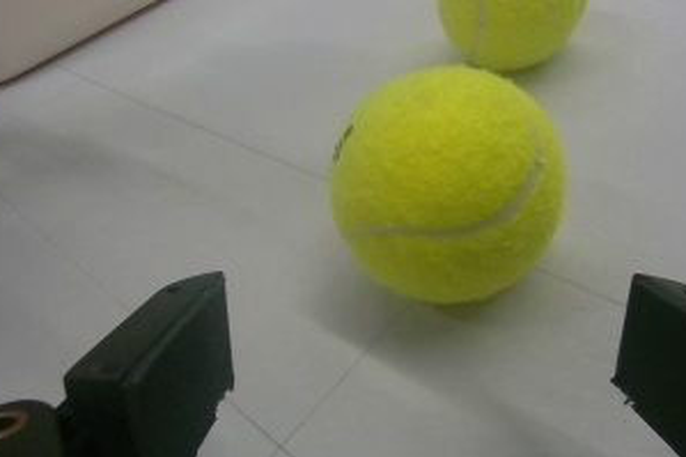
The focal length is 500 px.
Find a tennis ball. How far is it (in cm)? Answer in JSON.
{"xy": [448, 166], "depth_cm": 11.5}
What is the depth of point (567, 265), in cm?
16.2
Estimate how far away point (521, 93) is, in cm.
12.9
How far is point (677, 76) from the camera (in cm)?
22.0
